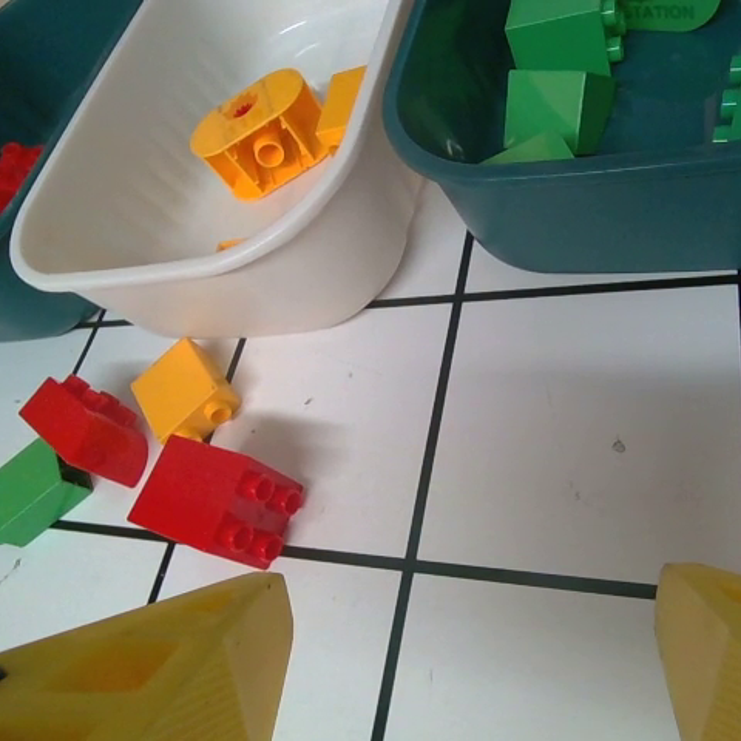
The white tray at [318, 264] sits 14.5 centimetres from the gripper's fingertips.
